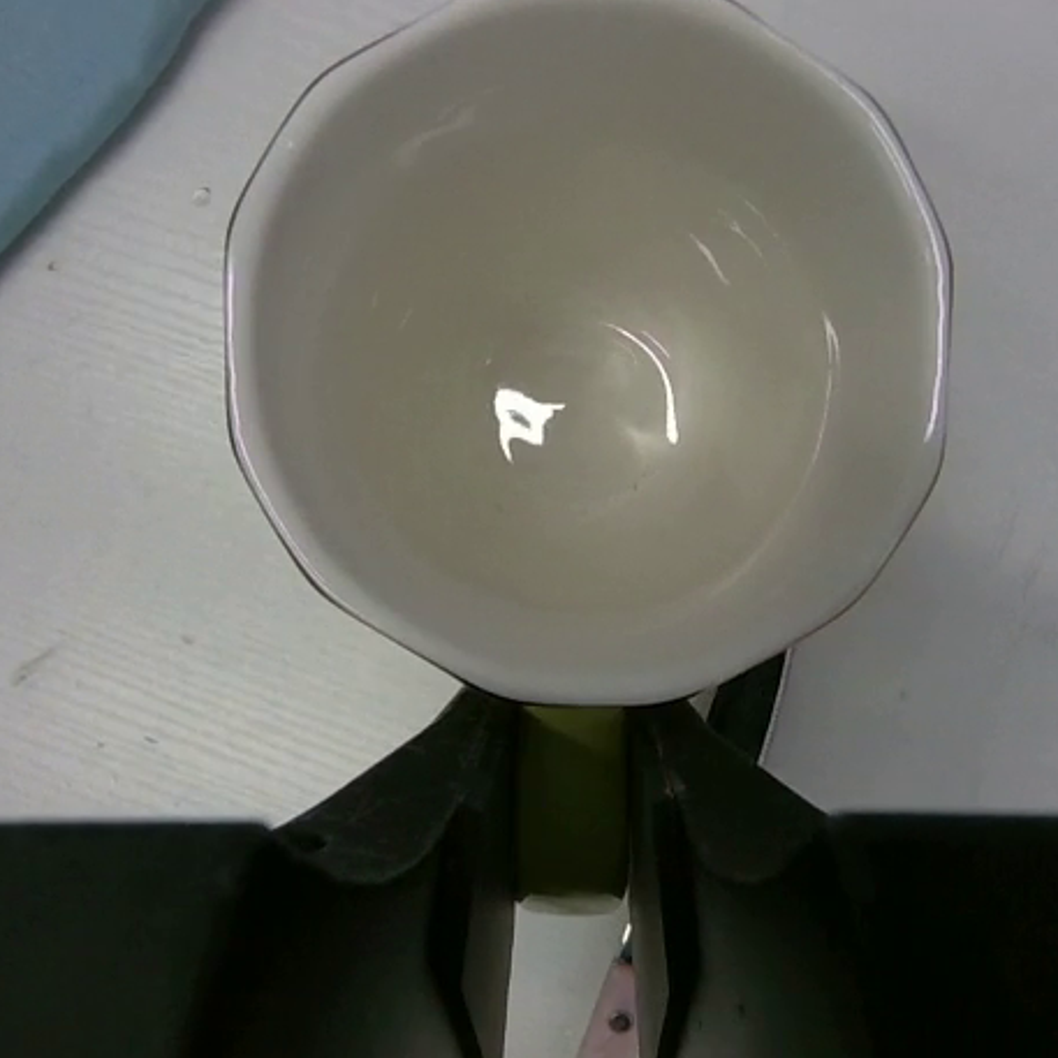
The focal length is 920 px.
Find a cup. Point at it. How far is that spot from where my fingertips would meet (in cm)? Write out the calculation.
Where the fingertips would meet: pixel (570, 673), depth ≈ 14.9 cm
Cup: pixel (586, 288), depth ≈ 11.7 cm
Ahead = object depth - fingertip depth = 11.7 - 14.9 = -3.2 cm
Right of the fingertips ≈ 0.2 cm
Down from the fingertips ≈ -5.4 cm
Distance = √(ahead² + right² + down²) = √((-3.2)² + 0.2² + (-5.4)²) = 6.3 cm
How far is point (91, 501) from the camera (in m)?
0.210
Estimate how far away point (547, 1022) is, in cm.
21.9
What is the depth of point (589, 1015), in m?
0.219
